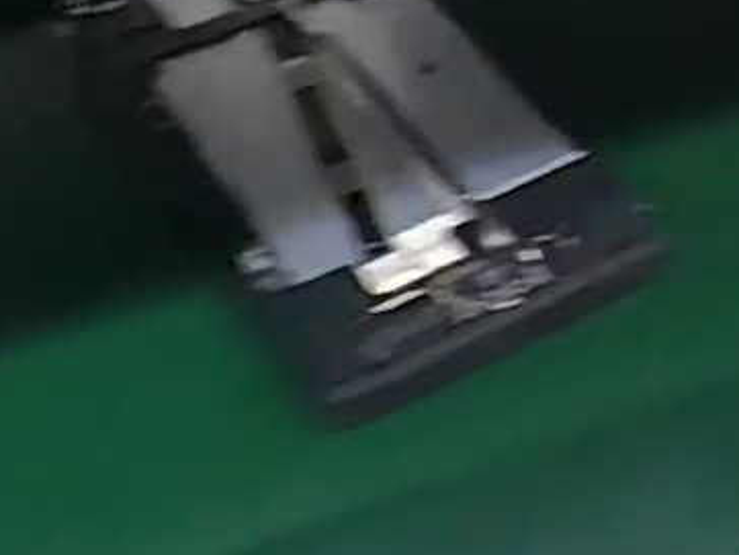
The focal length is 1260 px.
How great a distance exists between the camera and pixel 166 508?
0.42 meters

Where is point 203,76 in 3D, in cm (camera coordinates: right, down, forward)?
(-7.1, -8.6, 53.5)

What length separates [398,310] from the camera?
0.46 meters

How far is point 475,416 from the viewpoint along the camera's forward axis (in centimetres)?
44.6

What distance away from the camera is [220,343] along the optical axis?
1.507 feet

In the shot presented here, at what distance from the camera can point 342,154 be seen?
513 mm

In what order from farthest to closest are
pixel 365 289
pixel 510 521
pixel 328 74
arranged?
1. pixel 328 74
2. pixel 365 289
3. pixel 510 521

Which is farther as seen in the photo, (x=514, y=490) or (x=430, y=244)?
(x=430, y=244)

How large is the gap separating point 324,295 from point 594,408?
10.4 cm

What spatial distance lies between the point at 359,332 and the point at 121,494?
10.3cm

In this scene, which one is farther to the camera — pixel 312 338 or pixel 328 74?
pixel 328 74

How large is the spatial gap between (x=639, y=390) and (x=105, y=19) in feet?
0.91

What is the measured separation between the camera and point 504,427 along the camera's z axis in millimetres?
442

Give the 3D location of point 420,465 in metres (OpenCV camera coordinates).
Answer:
(0.017, 0.063, 0.430)

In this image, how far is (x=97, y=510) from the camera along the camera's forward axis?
416 mm

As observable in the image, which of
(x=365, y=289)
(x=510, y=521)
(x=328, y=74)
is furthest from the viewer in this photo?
(x=328, y=74)

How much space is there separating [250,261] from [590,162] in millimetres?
140

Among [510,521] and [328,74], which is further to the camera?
[328,74]

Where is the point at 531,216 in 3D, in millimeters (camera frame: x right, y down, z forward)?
(61, -23, 485)

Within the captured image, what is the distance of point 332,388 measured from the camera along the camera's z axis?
44.9 cm

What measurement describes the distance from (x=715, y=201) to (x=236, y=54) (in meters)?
0.20

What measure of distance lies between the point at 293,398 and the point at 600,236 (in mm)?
132

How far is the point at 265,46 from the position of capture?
54.2 centimetres
